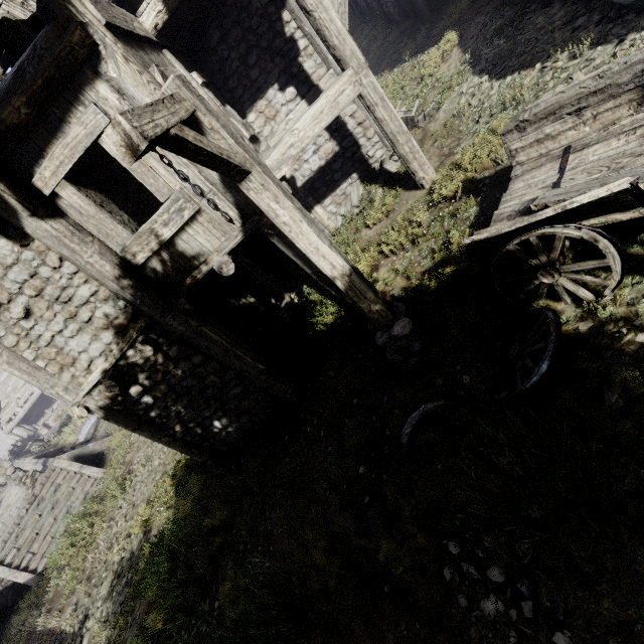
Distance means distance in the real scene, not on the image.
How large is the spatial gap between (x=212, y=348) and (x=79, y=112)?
3.56 m

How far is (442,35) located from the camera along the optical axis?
1039 centimetres

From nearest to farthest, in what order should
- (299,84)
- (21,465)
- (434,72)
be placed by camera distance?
(299,84), (434,72), (21,465)

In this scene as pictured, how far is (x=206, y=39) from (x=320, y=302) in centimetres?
620

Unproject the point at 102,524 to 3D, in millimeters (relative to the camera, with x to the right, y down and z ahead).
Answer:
(-7164, 6607, 10492)

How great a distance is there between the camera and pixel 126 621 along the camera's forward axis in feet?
22.8

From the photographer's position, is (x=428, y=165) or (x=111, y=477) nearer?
(x=428, y=165)

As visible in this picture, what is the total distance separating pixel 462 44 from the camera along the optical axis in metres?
9.13

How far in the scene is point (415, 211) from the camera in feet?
21.4

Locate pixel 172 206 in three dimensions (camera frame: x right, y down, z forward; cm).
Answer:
(-204, -157, 439)

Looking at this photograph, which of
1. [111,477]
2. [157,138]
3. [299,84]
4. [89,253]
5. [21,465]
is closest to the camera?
[157,138]

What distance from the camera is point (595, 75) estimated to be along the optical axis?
3486mm

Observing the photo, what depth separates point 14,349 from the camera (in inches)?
210

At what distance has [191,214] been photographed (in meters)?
4.46

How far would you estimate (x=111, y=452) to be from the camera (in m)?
14.6

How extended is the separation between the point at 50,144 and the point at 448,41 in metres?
11.0

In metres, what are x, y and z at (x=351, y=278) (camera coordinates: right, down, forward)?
(0.37, -0.55, 4.02)

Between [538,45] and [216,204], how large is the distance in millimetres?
8255

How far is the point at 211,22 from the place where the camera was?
6.83 metres

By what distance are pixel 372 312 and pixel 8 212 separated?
189 inches

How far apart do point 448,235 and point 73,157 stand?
540 centimetres

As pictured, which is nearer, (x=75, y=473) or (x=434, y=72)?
(x=434, y=72)

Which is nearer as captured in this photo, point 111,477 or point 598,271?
point 598,271
